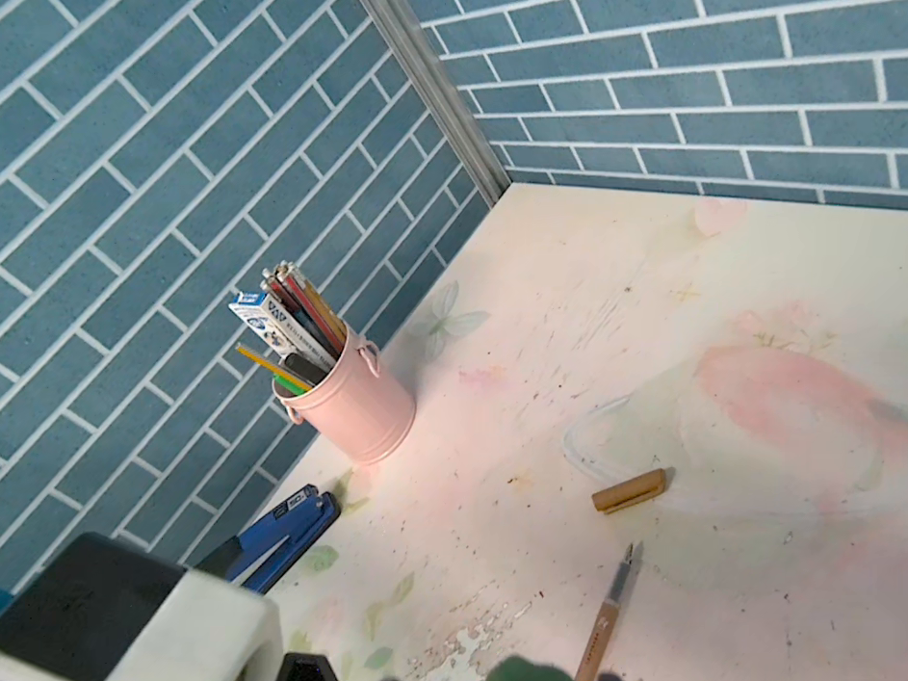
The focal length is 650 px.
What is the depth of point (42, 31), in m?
0.558
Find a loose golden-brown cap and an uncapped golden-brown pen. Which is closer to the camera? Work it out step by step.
Loose golden-brown cap: at (630, 490), depth ≈ 49.4 cm
Uncapped golden-brown pen: at (608, 617), depth ≈ 44.7 cm
Depths: 44.7 < 49.4
Closer to the camera: uncapped golden-brown pen
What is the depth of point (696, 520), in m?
0.463
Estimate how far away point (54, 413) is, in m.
0.617
